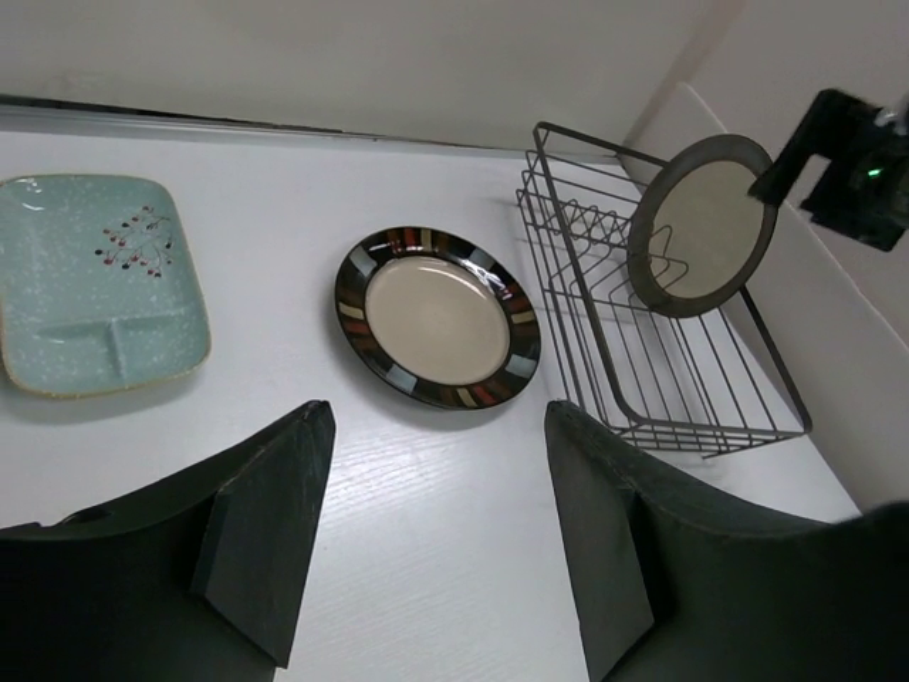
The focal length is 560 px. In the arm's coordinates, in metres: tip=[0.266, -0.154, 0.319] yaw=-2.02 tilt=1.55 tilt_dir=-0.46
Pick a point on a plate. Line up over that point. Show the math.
Plate: at (436, 318)
Going straight down, the gripper lands at: (276, 628)
Error right in the image ~ 0.102 m
Error up in the image ~ 0.292 m
Image right, in the arm's axes = (cos(yaw), sin(yaw)) = (cos(-2.02), sin(-2.02)) = (-0.434, -0.901)
Image up, in the arm's axes = (-sin(yaw), cos(yaw)) = (0.901, -0.434)
Move = error right * image right + error up * image up = 0.102 * (-0.434, -0.901) + 0.292 * (0.901, -0.434) = (0.219, -0.219) m
Target = tip + move = (0.266, -0.154) + (0.219, -0.219) = (0.485, -0.373) m
Length of the move = sqrt(0.219**2 + (-0.219)**2) = 0.310 m
Lined up before moving (within 0.02 m)? 0.310 >= 0.02, so no
